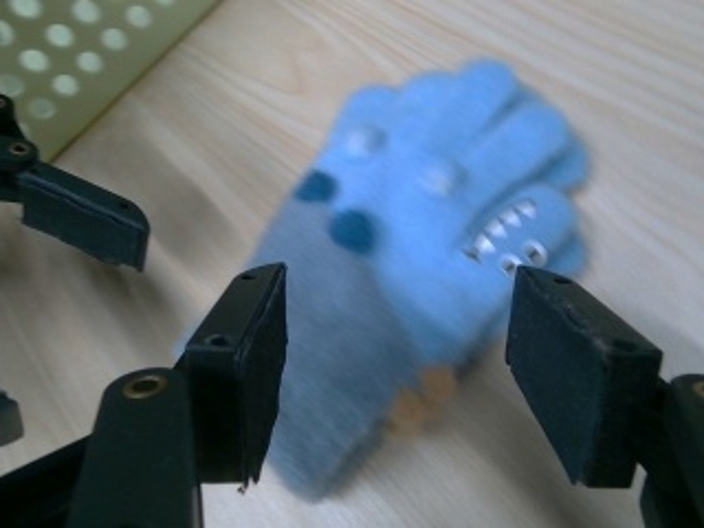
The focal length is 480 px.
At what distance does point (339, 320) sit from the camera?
0.438ft

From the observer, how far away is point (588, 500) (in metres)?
0.12

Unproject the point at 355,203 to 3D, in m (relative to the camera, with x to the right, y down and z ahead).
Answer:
(0.001, -0.017, 0.138)

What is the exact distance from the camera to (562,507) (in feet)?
0.39

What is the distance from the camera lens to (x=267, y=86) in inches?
8.01

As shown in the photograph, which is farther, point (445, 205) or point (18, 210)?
point (18, 210)

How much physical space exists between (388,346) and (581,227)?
67 mm

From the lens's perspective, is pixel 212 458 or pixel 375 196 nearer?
pixel 212 458

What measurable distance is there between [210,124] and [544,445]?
6.93 inches

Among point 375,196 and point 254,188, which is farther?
point 254,188

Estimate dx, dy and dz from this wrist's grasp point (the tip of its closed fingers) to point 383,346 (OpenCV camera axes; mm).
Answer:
(0, 16, 18)

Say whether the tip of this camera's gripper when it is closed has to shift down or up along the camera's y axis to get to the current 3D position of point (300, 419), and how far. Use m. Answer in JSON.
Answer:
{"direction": "down", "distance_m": 0.036}

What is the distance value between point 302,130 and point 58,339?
130 millimetres

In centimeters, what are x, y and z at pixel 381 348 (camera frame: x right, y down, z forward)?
(0.8, 2.3, 13.1)

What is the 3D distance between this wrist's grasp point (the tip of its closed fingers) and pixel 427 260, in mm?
26

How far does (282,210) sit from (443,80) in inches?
2.62

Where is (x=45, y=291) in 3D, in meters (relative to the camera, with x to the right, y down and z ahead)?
(-0.132, 0.012, 0.205)

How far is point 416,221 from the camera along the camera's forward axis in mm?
135

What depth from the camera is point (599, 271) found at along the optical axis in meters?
0.13

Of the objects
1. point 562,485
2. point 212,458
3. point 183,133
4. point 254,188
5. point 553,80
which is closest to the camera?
point 212,458

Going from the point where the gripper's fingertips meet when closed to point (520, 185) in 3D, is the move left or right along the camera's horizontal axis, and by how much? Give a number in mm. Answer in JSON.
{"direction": "right", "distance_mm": 39}

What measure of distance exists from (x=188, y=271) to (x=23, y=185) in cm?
6.0

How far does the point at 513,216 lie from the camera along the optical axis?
0.13 metres

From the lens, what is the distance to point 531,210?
0.433ft

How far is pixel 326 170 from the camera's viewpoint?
0.15 m

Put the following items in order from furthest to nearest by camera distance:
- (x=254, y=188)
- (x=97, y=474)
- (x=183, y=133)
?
1. (x=183, y=133)
2. (x=254, y=188)
3. (x=97, y=474)
